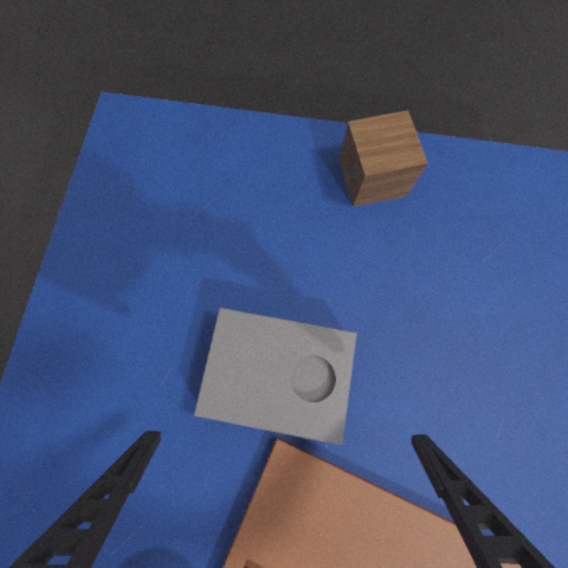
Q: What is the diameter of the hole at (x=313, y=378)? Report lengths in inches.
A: Approximately 1 in
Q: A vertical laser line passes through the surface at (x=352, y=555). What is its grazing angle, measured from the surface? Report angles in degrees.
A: Approximately 90°
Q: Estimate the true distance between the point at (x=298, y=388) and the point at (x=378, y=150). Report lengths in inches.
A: Approximately 6 in
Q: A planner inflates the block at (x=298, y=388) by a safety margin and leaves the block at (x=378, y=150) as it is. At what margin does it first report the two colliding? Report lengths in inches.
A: Approximately 3 in
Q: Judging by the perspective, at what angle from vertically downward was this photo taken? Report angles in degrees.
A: Approximately 16°
